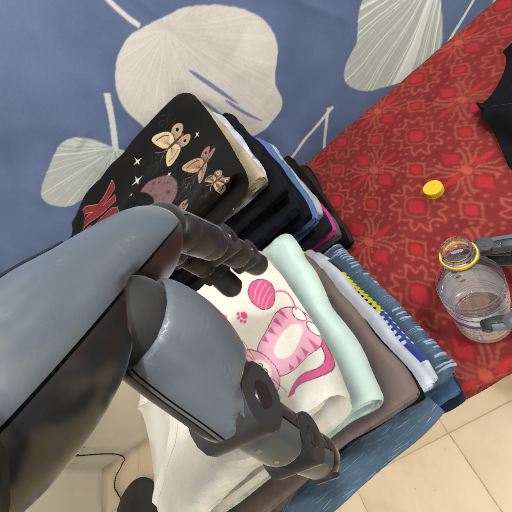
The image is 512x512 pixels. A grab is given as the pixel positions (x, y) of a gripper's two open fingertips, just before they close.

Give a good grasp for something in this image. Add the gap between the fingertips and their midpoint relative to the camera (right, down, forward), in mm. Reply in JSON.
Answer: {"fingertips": [[417, 197], [451, 184]], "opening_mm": 55, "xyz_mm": [304, -110, 565]}

